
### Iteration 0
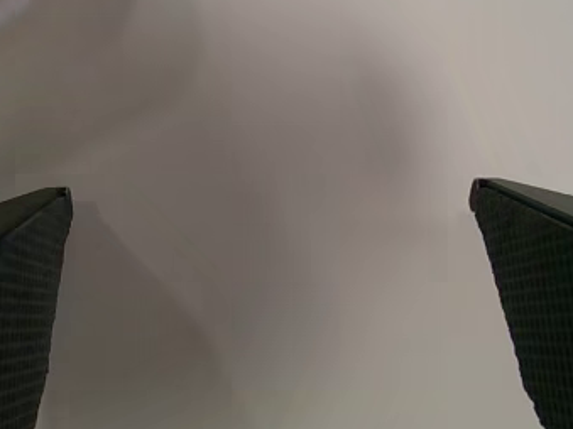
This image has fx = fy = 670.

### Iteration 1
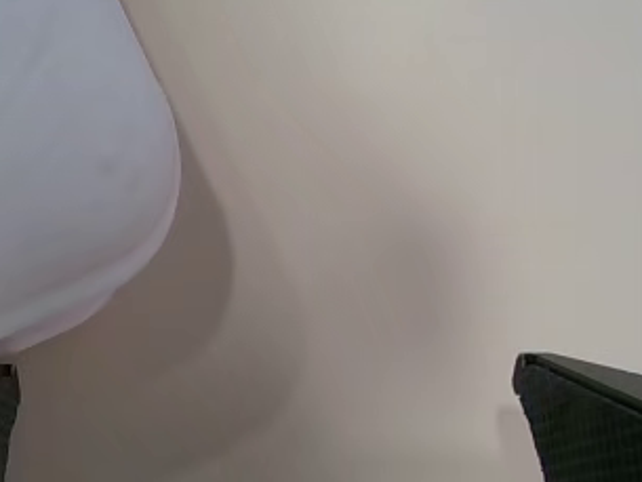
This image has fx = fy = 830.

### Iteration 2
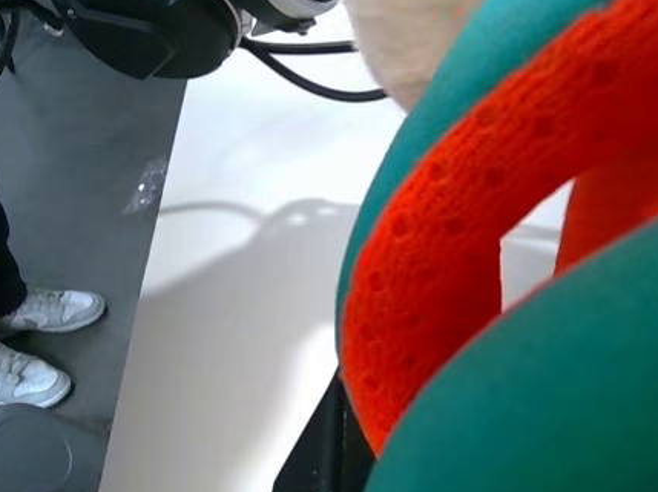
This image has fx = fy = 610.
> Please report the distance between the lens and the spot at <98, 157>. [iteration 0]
3.9 in
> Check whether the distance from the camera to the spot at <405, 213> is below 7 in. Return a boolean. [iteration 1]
true
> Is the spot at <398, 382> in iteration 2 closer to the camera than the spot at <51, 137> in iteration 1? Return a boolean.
true
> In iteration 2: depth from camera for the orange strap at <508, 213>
2.2 in
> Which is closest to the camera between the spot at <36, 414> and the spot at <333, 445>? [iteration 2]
the spot at <333, 445>
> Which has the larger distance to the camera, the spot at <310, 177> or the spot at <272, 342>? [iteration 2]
the spot at <310, 177>
